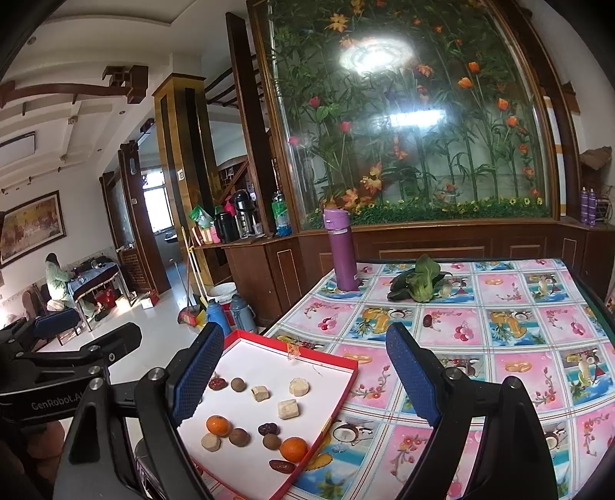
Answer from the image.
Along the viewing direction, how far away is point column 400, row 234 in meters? 1.3m.
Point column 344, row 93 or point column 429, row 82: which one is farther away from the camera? Point column 344, row 93.
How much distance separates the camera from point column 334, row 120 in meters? 1.3m.
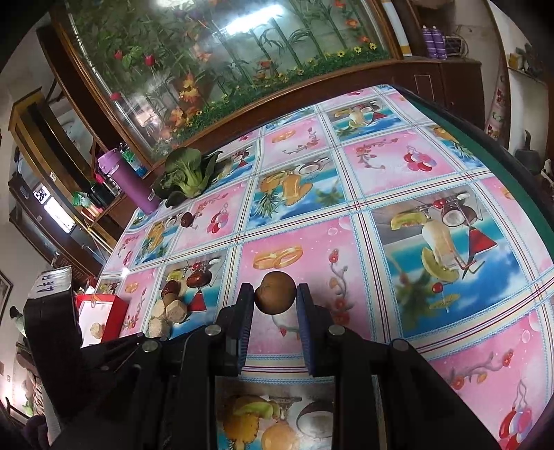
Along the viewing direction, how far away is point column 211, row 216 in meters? 0.3m.
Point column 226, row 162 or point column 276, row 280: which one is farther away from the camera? Point column 226, row 162.
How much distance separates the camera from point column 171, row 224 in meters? 0.4m.
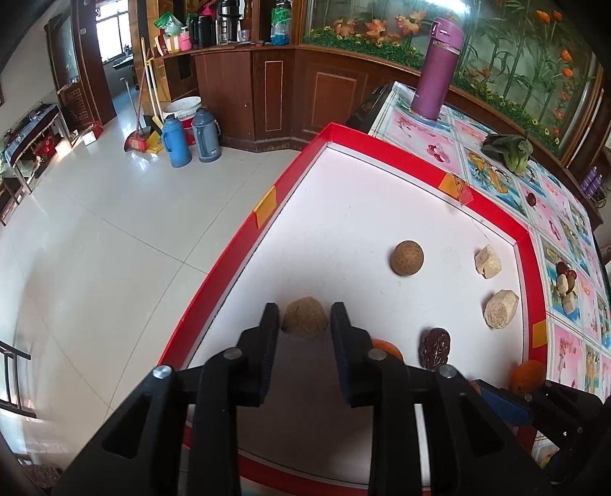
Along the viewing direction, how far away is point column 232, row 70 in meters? 1.0m.
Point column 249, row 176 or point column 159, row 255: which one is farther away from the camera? Point column 249, row 176.
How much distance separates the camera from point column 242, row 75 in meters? 1.0m.
